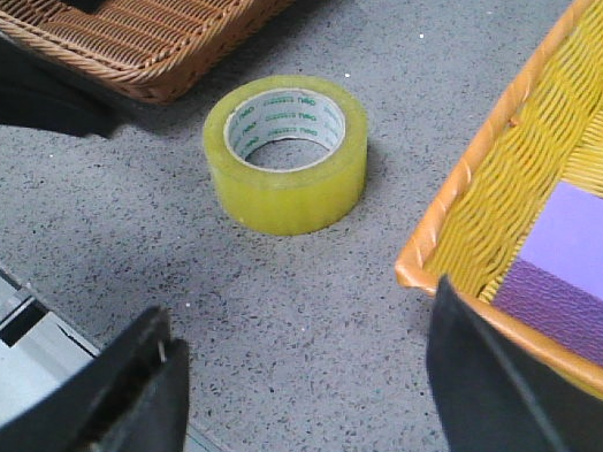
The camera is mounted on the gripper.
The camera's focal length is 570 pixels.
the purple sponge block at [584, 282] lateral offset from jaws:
Right: 5 inches.
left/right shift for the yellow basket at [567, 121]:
Right: 7 inches.
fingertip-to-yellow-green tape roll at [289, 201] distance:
9 inches.
